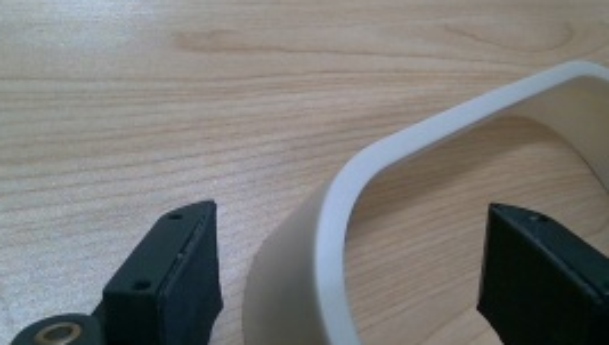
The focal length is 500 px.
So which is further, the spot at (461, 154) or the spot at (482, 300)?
The spot at (461, 154)

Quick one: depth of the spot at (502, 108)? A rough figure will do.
0.13 m

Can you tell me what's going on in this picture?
A pale, curved band with rounded corners stands on a light wood-grain surface, running out of view on the right. Two black gripper fingers reach in from the lower left and lower right, with part of the band between them.

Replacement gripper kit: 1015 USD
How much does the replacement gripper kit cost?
The replacement gripper kit costs 1015 USD.

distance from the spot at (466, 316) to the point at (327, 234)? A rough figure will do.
0.07 m

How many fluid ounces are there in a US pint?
16 US fluid ounces

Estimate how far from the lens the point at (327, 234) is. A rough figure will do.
0.09 m

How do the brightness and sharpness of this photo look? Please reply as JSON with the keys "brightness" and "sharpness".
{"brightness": "moderate, with a brighter sheen at the upper left", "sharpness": "somewhat soft and grainy"}

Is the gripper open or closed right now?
Open, fingers apart

